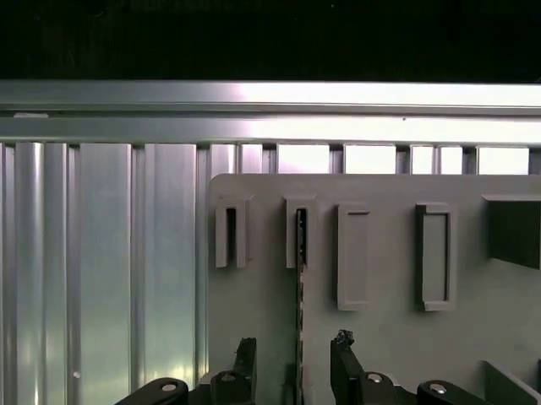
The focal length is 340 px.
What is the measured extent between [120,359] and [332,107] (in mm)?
198

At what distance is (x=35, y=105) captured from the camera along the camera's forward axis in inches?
7.81

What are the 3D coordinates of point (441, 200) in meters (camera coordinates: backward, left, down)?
(-0.191, -0.099, -0.004)

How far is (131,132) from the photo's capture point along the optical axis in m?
0.20

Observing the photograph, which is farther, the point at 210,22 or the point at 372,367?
the point at 210,22

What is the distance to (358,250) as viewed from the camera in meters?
0.18

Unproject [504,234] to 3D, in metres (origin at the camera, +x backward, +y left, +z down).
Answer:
(-0.176, -0.125, 0.014)

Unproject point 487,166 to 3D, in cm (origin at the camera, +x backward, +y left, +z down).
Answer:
(-19.6, -12.9, -2.4)

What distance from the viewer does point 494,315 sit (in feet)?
0.63

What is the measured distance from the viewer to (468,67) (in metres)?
0.94

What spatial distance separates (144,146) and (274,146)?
77 mm

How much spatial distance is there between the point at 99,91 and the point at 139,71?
2.790ft

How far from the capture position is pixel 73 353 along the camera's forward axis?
0.666 feet

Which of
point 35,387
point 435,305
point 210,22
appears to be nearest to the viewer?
point 435,305

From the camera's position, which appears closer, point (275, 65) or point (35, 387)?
point (35, 387)

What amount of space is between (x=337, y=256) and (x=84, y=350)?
0.16m

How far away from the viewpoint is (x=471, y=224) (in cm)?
19.1

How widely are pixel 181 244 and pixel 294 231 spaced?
0.07 m

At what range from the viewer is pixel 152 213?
19.9cm

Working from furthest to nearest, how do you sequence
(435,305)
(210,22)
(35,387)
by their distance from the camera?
(210,22), (35,387), (435,305)

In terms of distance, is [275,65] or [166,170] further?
[275,65]

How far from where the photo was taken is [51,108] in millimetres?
199

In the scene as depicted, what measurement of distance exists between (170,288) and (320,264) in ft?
0.30
